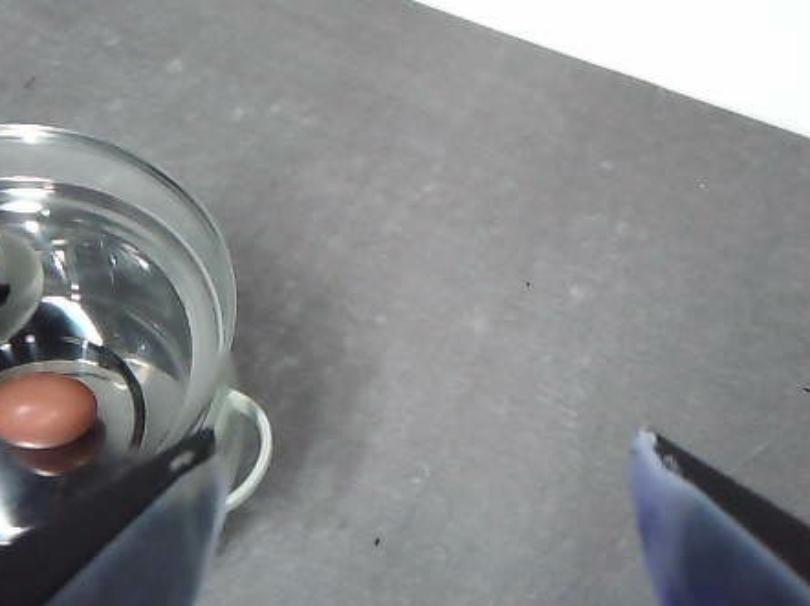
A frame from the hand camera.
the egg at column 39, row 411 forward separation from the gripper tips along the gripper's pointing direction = 26.8 centimetres.
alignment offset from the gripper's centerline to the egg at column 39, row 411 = 20.4 centimetres left; 14.4 centimetres down.
